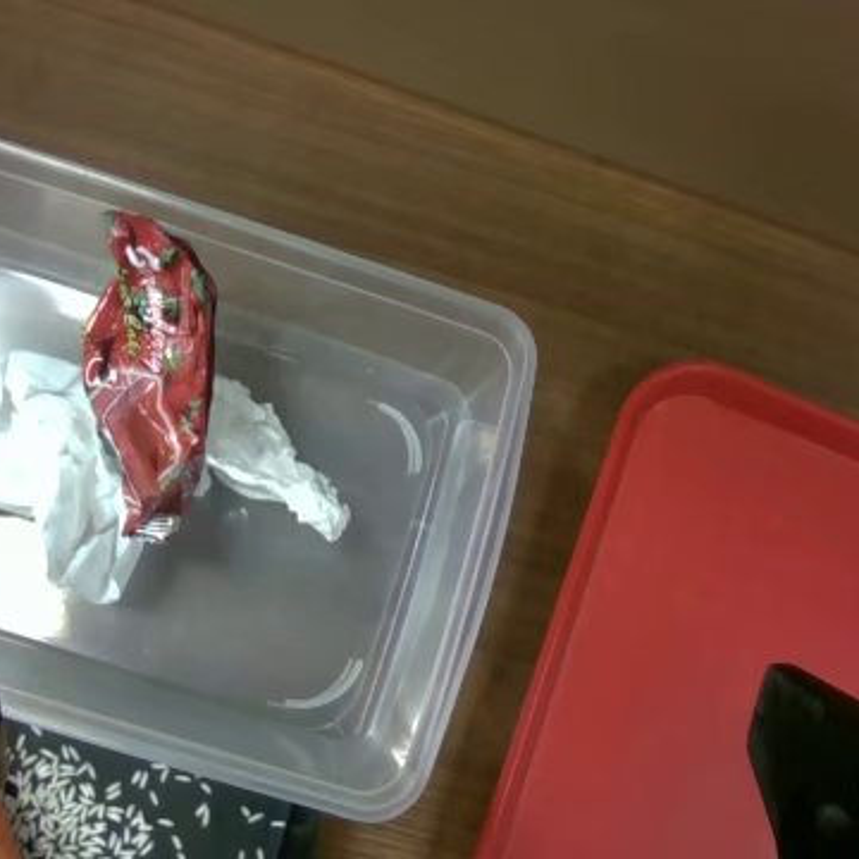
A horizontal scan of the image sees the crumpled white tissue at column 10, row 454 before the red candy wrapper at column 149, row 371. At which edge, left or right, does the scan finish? right
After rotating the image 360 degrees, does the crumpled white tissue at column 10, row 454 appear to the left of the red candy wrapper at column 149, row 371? yes
